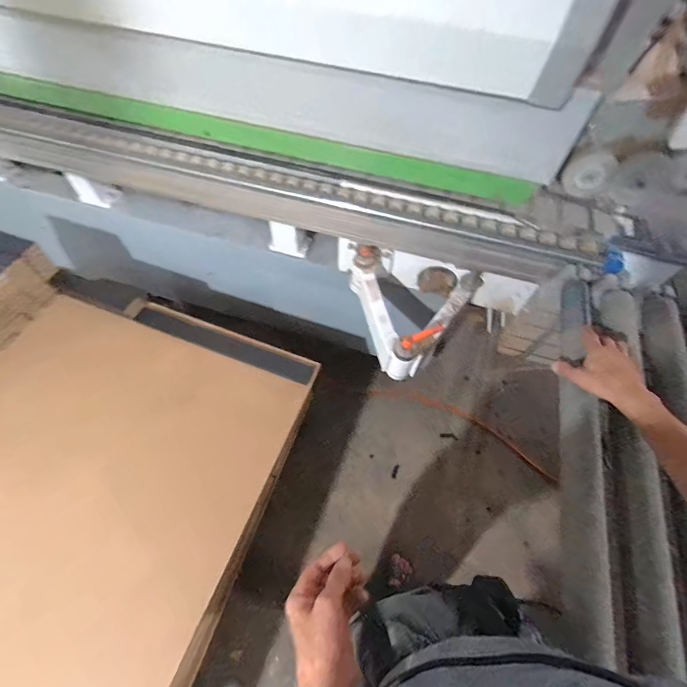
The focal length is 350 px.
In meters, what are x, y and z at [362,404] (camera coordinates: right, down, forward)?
(0.084, 0.261, 1.513)

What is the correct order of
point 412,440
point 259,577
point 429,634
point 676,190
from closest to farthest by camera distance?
point 429,634
point 676,190
point 259,577
point 412,440

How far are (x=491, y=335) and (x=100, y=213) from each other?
1.751 metres

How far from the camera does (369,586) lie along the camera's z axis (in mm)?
1221

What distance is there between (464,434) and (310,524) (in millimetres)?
712

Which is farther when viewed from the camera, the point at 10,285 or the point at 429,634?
the point at 10,285

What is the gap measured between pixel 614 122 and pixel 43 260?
5.049ft

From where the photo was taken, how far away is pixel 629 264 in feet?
2.775

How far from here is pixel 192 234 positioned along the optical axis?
51.47 inches

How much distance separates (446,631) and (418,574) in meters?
1.019

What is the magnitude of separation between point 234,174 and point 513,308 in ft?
2.762

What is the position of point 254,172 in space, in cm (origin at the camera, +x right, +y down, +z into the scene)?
(-21.5, -41.1, 84.7)

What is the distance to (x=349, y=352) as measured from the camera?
1.507 m

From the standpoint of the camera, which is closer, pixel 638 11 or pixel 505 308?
pixel 638 11

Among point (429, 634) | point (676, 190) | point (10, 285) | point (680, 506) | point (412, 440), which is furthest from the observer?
point (412, 440)

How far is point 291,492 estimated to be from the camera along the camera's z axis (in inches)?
53.08

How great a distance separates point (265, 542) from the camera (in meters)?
1.271

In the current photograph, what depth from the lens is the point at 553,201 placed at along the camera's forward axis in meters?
0.797

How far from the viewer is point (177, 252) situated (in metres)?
1.409

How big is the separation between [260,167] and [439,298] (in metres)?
0.619

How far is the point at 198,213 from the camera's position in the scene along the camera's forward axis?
120.1cm

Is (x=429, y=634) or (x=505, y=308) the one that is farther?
(x=505, y=308)

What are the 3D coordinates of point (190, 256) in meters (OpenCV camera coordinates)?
(-0.612, -0.348, 1.408)
